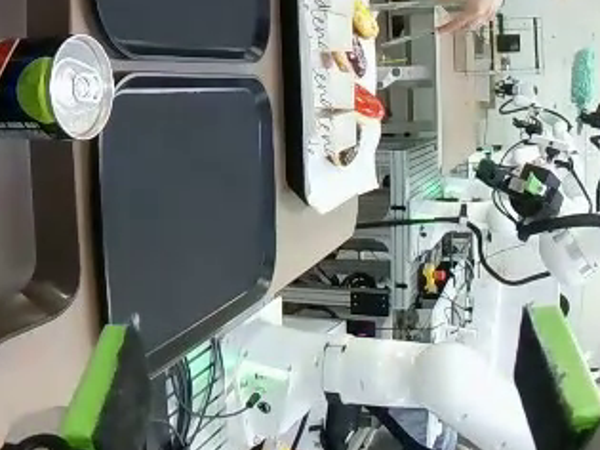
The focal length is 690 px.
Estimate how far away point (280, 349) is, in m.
1.082
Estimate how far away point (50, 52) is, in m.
0.304
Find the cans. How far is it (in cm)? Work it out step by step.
Pixel: (12, 84)
Endpoints: (8, 40), (8, 130)
Size in pixels = 130 - 40 = 90 px
Physical size ≈ 4.4 cm
Distance from the camera = focal length · physical size / size in pixels = 690 · 4.4 / 90 = 33.7 cm
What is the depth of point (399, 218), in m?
2.614
